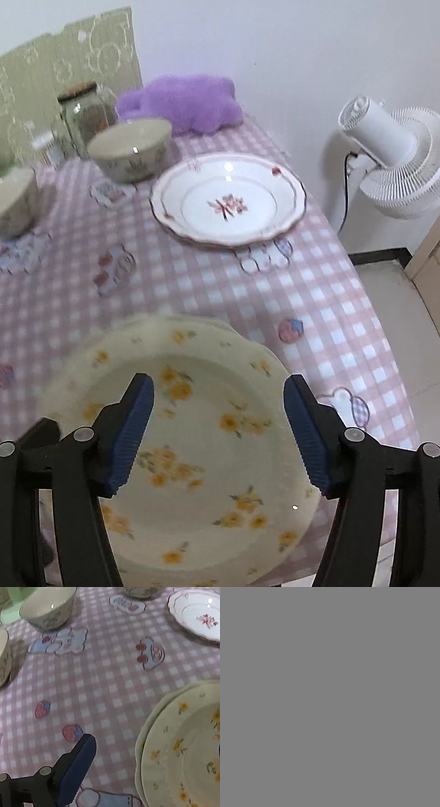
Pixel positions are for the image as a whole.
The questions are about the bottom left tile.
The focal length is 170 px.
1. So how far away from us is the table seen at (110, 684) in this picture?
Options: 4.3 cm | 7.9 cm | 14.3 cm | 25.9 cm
25.9 cm
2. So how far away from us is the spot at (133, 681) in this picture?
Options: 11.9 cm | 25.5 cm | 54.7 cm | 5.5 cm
25.5 cm
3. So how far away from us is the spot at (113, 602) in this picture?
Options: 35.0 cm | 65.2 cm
35.0 cm
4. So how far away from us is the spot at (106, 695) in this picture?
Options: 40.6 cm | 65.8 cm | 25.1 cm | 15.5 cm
25.1 cm
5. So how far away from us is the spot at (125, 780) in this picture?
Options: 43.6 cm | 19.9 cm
19.9 cm
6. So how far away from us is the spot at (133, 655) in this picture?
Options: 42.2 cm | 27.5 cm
27.5 cm
